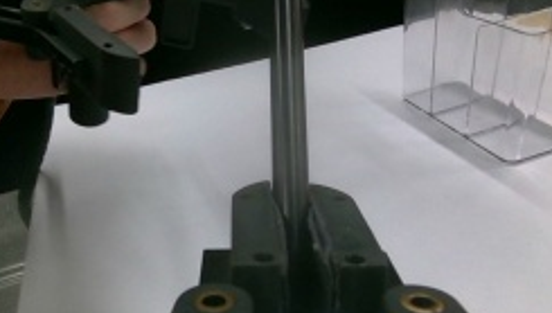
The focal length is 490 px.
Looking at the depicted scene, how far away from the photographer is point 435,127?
14.90 inches

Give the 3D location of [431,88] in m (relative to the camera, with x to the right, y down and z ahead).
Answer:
(0.115, -0.050, 0.378)

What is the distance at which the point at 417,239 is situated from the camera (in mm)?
273

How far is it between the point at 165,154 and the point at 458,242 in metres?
0.232

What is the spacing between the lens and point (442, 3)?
0.341m

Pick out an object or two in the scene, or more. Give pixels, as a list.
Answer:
- brush handle (287,61)
- clear box (503,52)

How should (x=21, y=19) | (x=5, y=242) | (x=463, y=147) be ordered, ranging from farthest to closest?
(x=5, y=242) > (x=463, y=147) > (x=21, y=19)

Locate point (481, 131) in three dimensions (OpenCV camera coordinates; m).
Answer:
(0.137, -0.016, 0.339)

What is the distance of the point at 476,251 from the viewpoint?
0.857 ft

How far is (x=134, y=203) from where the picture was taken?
13.30 inches

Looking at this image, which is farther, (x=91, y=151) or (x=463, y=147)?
(x=91, y=151)

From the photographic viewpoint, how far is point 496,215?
0.284 meters

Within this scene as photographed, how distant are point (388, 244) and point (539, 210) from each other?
0.290ft

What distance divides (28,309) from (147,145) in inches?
7.29

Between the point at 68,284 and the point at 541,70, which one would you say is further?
the point at 541,70

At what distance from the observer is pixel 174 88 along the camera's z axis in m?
0.517

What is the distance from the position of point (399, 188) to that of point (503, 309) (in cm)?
10.8

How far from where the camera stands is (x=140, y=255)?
28.8 centimetres
